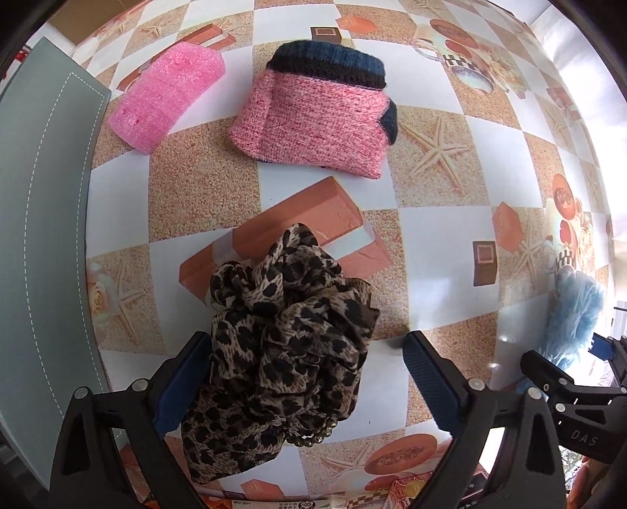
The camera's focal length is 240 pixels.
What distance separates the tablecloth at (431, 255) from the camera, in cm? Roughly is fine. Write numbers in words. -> Eleven centimetres
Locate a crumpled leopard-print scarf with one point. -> (288, 352)
